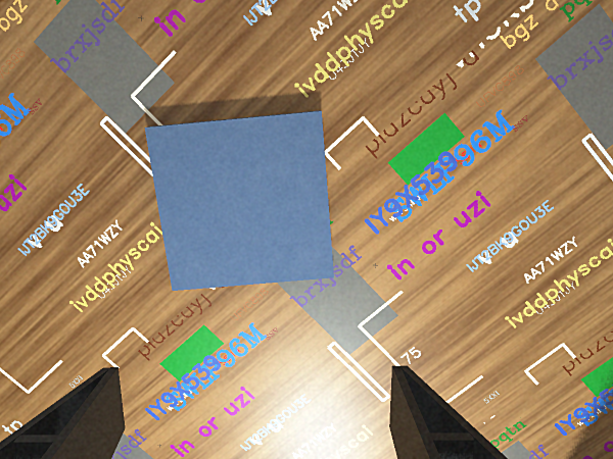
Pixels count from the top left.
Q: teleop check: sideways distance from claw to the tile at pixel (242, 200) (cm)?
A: left by 2.0 cm
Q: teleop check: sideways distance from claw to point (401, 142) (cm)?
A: right by 6.9 cm
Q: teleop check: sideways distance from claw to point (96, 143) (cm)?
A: left by 10.3 cm
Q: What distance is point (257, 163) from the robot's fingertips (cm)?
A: ~16.7 cm
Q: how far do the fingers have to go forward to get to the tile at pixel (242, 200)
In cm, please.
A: ~16.4 cm
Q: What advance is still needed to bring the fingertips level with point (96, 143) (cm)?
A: ~17.2 cm
